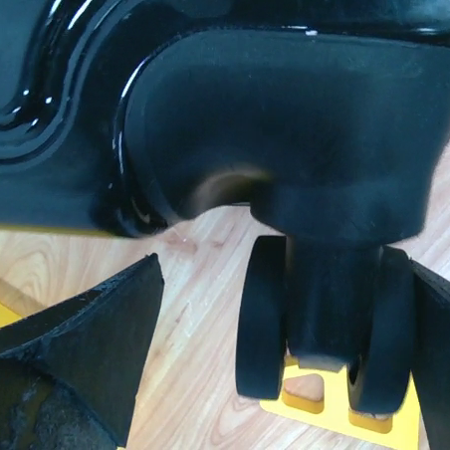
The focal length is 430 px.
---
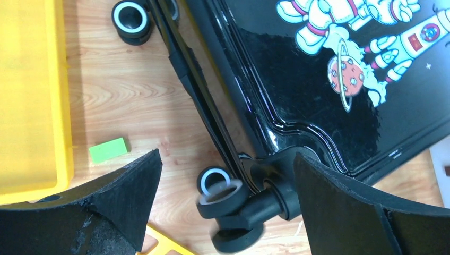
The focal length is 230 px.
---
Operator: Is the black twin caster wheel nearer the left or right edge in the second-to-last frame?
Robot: right
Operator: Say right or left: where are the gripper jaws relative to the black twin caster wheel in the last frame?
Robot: right
